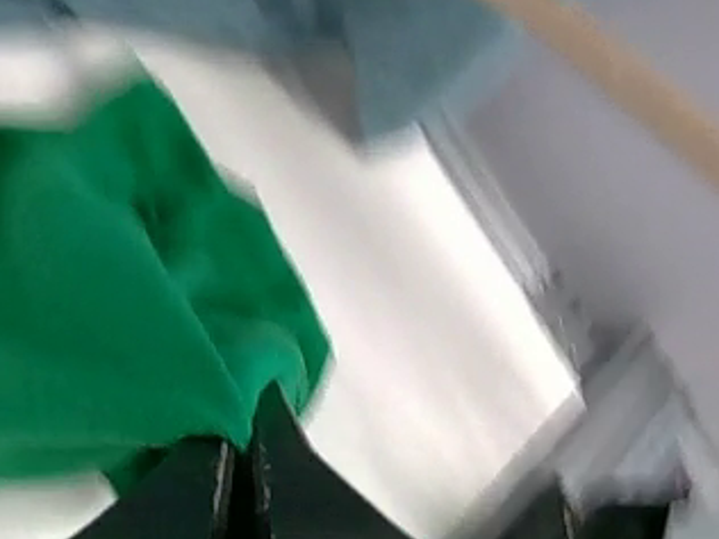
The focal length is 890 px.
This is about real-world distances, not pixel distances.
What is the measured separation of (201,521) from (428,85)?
1.920ft

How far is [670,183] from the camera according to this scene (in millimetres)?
757

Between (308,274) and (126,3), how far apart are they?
0.720ft

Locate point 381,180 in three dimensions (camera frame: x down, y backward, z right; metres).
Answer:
(-0.069, -0.698, 0.015)

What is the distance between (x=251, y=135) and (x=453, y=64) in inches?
5.89

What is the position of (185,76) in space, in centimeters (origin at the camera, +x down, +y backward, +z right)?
(-13.5, -61.5, -12.2)

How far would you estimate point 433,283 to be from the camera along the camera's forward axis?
27.24 inches

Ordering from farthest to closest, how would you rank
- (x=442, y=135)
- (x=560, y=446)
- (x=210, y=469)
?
(x=442, y=135) → (x=560, y=446) → (x=210, y=469)

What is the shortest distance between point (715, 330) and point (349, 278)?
34.6 cm

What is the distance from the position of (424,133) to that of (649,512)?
1.250 ft

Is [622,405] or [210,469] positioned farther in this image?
[622,405]

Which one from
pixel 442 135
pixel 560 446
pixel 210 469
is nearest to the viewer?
pixel 210 469

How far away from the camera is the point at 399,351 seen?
2.115 feet

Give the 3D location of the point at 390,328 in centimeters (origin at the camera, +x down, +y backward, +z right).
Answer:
(4.3, -64.8, 2.1)

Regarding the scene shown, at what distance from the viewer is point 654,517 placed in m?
0.53

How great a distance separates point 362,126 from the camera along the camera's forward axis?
0.67 meters

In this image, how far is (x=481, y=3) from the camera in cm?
59.4

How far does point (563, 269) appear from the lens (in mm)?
825

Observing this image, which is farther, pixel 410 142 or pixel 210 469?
pixel 410 142

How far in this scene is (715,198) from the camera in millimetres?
741

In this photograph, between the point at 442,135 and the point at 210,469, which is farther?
the point at 442,135

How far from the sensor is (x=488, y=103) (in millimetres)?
821

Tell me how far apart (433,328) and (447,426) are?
7.4 centimetres
